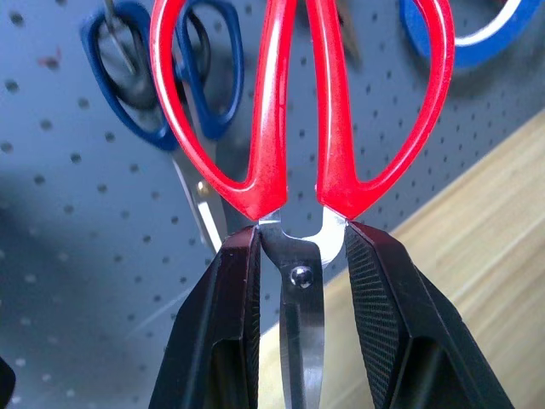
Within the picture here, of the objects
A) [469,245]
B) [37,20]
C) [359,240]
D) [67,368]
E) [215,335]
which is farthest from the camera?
[469,245]

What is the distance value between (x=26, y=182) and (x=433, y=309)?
21.9 centimetres

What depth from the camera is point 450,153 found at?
0.356 m

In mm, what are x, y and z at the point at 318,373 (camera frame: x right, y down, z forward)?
(15, 52, 102)

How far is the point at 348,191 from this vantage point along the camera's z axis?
9.3 cm

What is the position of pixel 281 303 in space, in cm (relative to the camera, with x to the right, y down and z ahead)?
(0.4, 2.9, 10.0)

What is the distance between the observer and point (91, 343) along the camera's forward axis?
0.250 metres

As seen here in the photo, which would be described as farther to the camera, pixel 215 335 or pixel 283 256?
pixel 283 256

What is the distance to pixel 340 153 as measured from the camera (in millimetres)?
92

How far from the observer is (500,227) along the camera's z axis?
12.27 inches

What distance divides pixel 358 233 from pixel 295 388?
0.175 ft

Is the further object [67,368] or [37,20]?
[67,368]

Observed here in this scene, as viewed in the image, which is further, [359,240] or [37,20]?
[37,20]

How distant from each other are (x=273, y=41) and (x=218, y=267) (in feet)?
0.203

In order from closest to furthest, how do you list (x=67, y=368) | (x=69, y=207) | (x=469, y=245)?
(x=69, y=207), (x=67, y=368), (x=469, y=245)

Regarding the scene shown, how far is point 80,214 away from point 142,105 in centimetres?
8.5

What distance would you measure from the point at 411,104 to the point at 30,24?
0.946ft

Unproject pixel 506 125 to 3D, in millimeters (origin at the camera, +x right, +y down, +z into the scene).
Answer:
(278, -95, 383)

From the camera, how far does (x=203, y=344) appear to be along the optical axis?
0.193ft

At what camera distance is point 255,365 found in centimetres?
7.3

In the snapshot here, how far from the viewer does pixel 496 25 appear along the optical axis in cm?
25.7

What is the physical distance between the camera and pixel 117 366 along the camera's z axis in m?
0.268

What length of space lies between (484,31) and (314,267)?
0.274 meters
